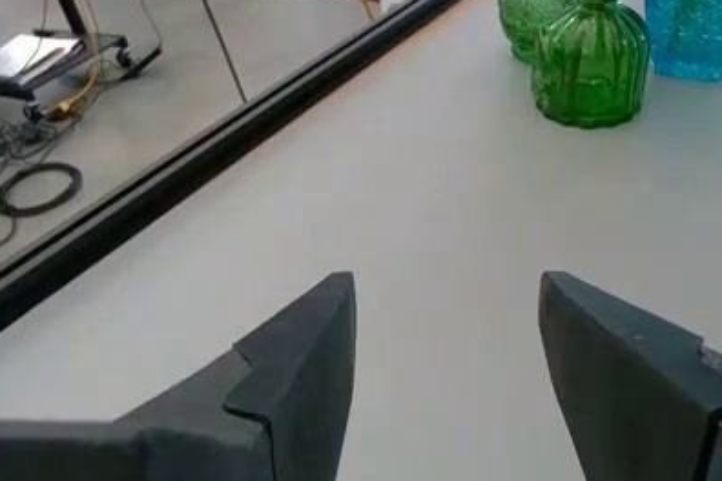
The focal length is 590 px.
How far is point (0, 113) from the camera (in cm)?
264.9
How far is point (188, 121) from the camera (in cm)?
244.8
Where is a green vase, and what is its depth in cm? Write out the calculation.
Position in the image: (591, 64)
Edge pixels: (538, 49), (648, 49)
Span in the image = 648 - 538 = 110 px
Real span ≈ 6.2 cm
Distance = focal length · real span / span in the image = 590 · 6.2 / 110 = 33.3 cm
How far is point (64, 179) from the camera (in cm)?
219.2
